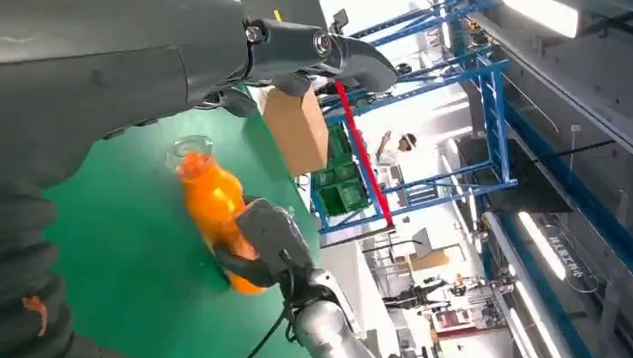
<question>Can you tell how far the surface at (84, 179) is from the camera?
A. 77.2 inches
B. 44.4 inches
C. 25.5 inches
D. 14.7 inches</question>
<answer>D</answer>
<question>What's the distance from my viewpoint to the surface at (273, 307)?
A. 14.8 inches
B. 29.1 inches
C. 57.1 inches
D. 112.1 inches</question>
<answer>B</answer>
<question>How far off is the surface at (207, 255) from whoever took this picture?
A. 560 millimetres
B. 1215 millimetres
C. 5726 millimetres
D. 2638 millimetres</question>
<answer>A</answer>
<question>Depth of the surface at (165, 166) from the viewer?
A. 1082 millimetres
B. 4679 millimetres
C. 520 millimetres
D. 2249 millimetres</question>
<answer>C</answer>
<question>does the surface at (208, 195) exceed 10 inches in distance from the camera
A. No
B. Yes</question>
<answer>B</answer>
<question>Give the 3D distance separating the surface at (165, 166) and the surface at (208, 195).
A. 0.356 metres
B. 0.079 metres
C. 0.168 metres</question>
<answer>B</answer>
